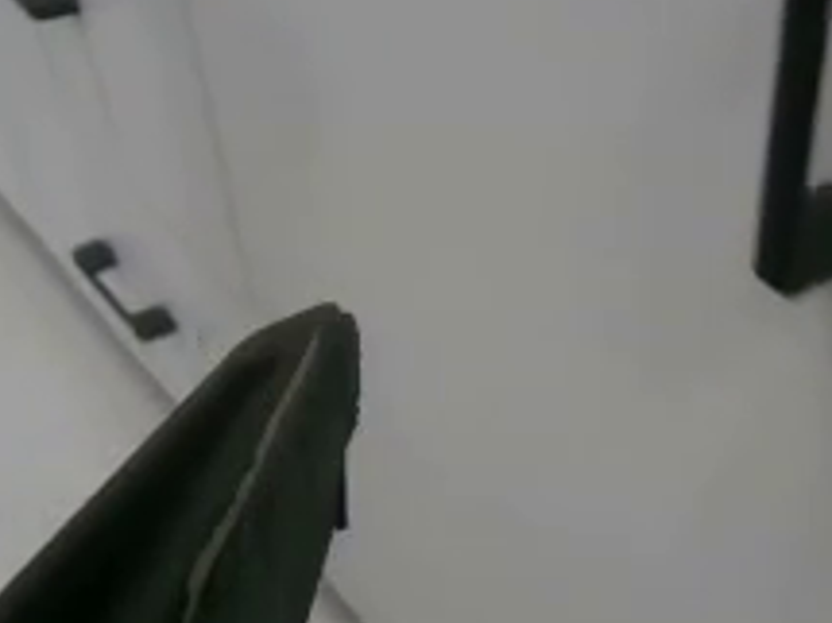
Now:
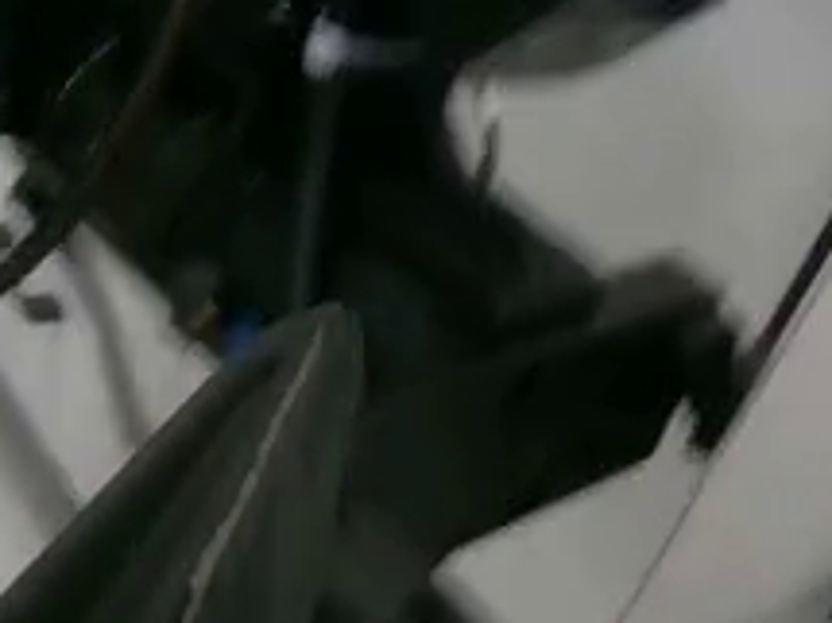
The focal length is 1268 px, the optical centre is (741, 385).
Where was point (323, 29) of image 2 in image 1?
out of view
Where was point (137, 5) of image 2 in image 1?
out of view
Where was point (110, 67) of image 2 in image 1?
out of view
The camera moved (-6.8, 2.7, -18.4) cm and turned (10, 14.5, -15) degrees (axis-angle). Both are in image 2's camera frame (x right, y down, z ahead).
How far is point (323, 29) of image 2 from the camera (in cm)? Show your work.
In image 1: out of view, so can't triangulate
Depth by eye ≈ 20.9 cm
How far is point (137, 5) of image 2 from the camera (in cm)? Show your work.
In image 1: out of view, so can't triangulate
Depth by eye ≈ 22.9 cm
